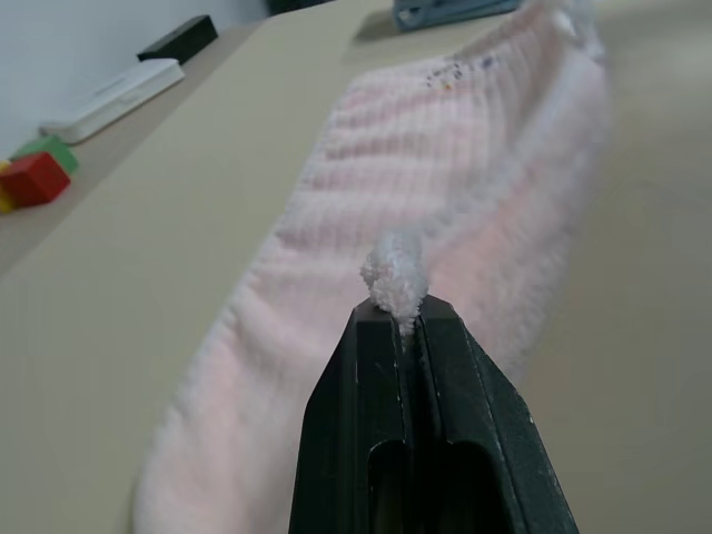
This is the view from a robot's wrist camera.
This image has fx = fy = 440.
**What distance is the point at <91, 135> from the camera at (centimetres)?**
58 centimetres

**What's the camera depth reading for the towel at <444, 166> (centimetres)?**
28 centimetres

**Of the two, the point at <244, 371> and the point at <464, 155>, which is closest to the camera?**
The point at <244, 371>

